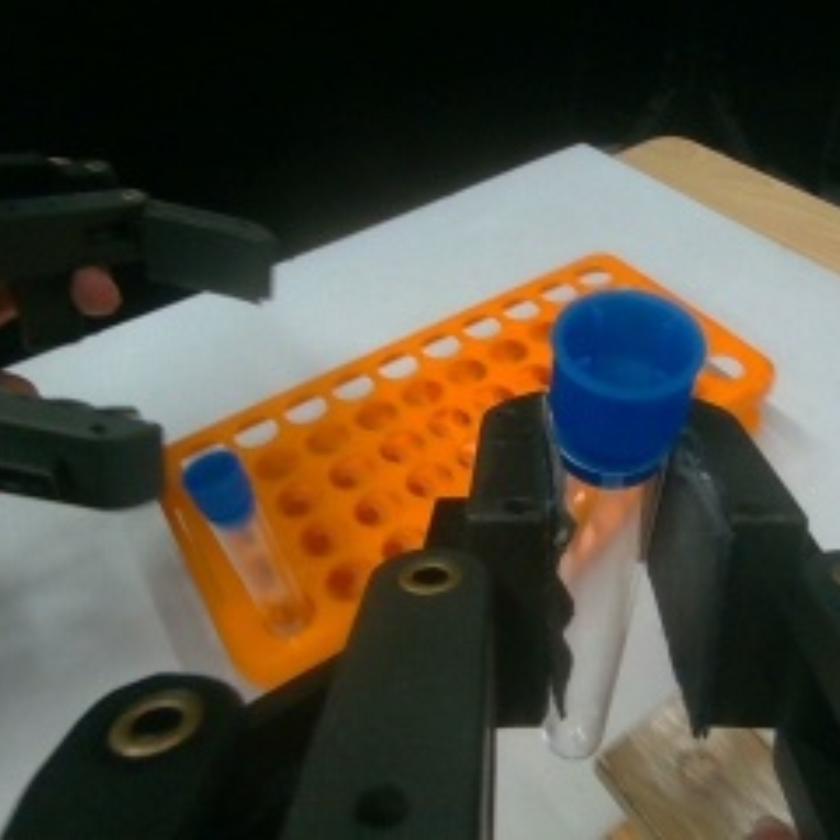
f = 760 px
Operator: The orange rack near (355, 446) vs the blue cap near (628, 341), which is nearer the lens?
Robot: The blue cap.
Operator: In this picture, how far from the camera is the blue-capped tube near (215, 481)?
Robot: Around 201 millimetres.
Operator: what length is the blue cap near (628, 341)
Robot: Around 19 millimetres.
Operator: I need the width of the blue cap near (628, 341).
Robot: Around 12 millimetres.
